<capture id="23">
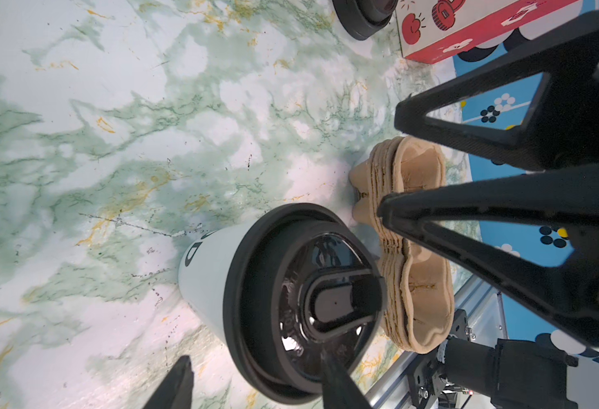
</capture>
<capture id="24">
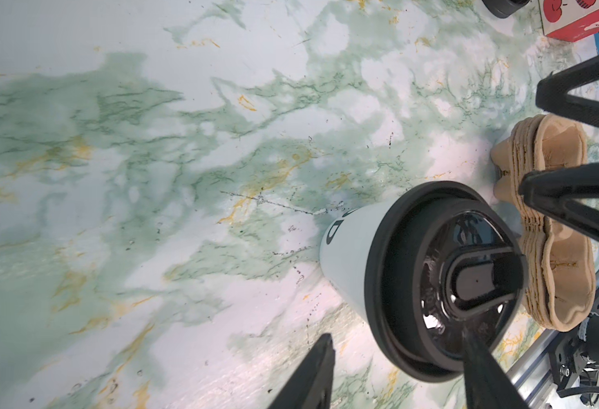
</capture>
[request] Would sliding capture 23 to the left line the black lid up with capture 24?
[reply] no
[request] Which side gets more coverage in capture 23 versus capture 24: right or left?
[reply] right
